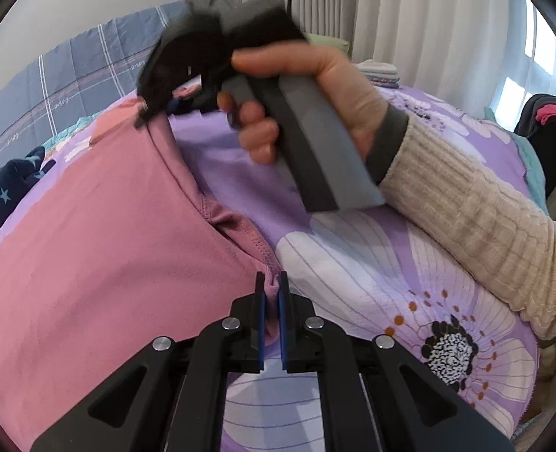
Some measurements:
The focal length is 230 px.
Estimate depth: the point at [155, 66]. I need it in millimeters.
The depth is 96 mm.
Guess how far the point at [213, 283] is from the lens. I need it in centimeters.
Roughly 11.3 cm from the viewpoint.
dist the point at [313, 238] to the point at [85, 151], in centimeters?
My estimate is 32.0 cm.
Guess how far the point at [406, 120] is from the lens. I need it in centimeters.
Approximately 11.0 cm.
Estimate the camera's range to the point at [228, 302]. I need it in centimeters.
Its depth is about 10.7 cm.
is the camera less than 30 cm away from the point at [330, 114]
Yes
